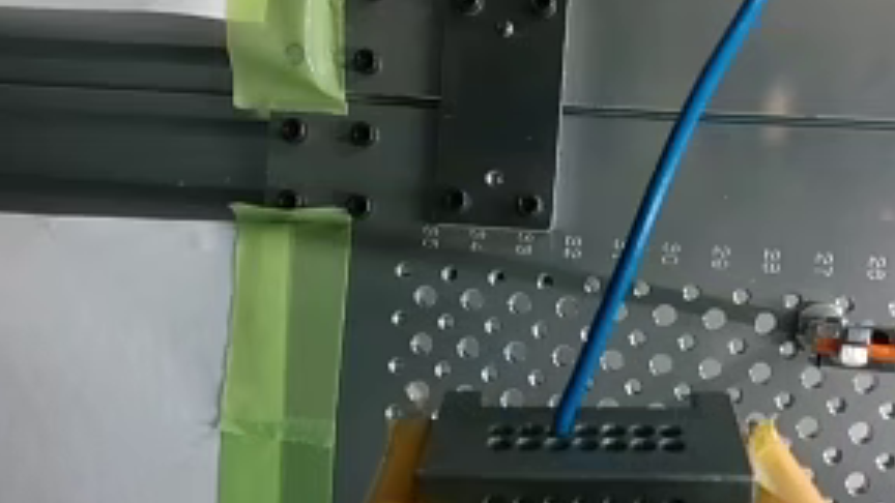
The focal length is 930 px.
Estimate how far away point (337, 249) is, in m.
0.393
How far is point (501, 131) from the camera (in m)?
0.379
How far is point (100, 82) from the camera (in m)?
0.414
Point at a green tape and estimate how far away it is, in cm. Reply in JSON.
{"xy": [290, 243], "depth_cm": 39.6}
